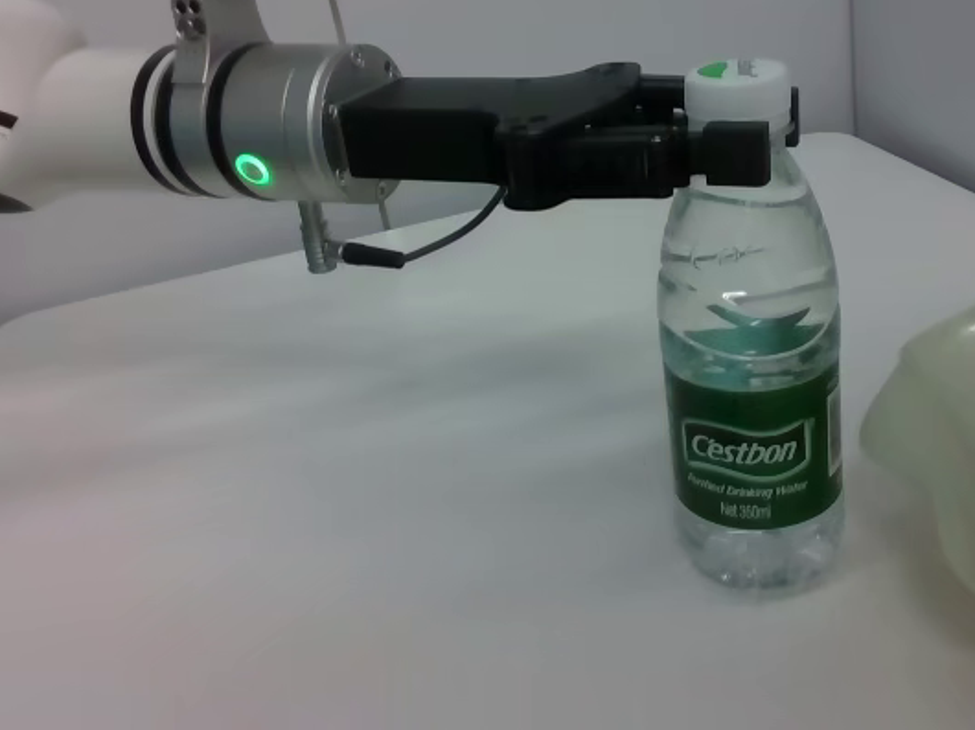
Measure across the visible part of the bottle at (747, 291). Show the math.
Physical span ≈ 17.8 cm
Edge pixels: (733, 61), (766, 587)
Span in pixels = √((766 - 733)² + (587 - 61)²) = 527 px
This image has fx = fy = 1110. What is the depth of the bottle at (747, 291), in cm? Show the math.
Distance from the camera = focal length × physical span / span in pixels = 1110 × 17.8 / 527 = 37.5 cm
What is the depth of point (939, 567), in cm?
38.9
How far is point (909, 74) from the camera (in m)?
0.758
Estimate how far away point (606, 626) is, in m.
0.382
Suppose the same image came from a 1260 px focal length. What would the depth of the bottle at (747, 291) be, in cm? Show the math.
Distance from the camera = focal length × physical span / span in pixels = 1260 × 17.8 / 527 = 42.6 cm
